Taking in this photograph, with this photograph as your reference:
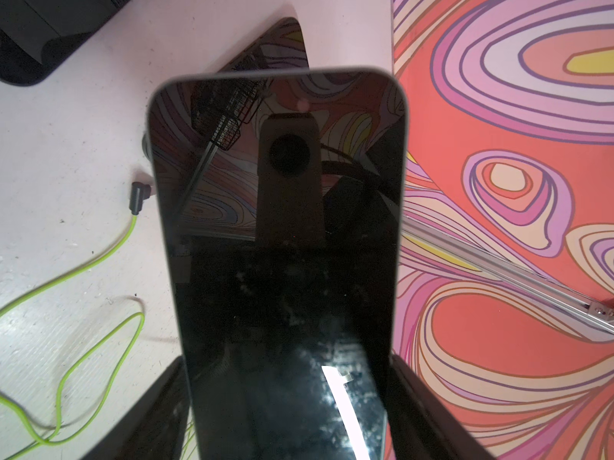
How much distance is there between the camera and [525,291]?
62.2 centimetres

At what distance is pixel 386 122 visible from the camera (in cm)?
7.2

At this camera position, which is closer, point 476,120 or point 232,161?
point 232,161

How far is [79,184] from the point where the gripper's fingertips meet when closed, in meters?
0.143

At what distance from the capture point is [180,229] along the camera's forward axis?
0.077 metres

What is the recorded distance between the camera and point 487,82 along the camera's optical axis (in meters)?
0.356

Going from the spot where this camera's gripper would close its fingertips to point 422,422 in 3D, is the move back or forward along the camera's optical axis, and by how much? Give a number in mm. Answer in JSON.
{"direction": "back", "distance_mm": 23}

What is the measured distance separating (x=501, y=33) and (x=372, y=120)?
1.161ft

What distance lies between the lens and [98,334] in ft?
0.573

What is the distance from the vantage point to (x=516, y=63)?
1.053 feet

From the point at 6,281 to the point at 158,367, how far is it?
0.152 meters

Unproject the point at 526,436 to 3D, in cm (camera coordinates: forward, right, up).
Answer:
(52.9, 40.8, -36.3)

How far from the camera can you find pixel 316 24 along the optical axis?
222 millimetres

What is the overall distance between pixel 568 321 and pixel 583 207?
11.19 inches

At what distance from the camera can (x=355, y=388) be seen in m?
0.091

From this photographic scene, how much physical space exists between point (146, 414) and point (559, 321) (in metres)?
0.780

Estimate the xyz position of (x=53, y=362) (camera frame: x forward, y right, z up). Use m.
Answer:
(0.157, -0.169, -0.083)

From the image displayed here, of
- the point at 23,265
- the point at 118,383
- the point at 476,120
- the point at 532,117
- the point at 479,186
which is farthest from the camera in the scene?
the point at 479,186

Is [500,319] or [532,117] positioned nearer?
[532,117]

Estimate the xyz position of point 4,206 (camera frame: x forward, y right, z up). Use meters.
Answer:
(0.111, -0.146, 0.010)

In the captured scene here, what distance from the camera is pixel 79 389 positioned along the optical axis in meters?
0.181

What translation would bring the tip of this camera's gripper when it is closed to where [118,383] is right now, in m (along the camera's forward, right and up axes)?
(0.111, -0.152, -0.073)

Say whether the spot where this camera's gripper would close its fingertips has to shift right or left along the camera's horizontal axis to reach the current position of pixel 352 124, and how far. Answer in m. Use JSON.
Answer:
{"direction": "right", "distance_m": 0.021}

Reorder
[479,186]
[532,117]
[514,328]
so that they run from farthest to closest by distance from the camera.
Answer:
[514,328] → [479,186] → [532,117]

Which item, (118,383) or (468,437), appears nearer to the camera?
(468,437)

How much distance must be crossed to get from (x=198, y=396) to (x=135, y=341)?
16.0 cm

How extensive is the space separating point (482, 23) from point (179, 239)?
0.396 m
